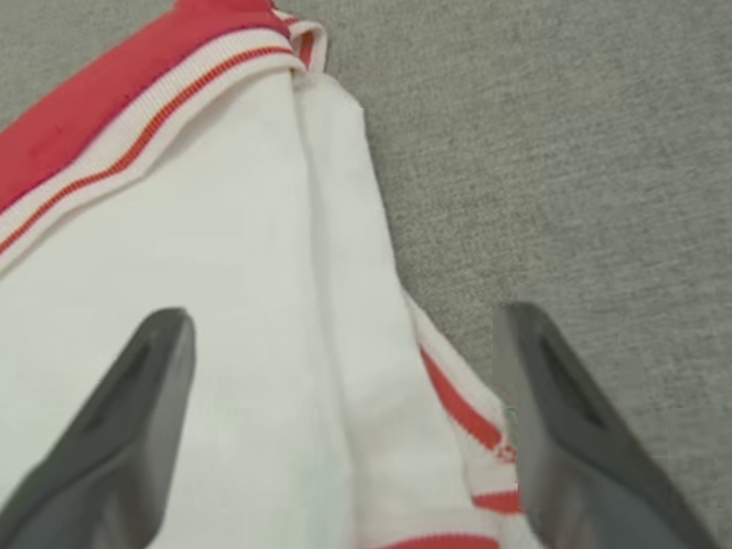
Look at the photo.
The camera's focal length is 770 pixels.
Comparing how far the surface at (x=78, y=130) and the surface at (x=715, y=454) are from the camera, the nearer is the surface at (x=715, y=454).
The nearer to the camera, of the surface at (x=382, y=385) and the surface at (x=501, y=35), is the surface at (x=382, y=385).
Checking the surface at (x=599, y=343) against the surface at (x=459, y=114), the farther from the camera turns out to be the surface at (x=459, y=114).
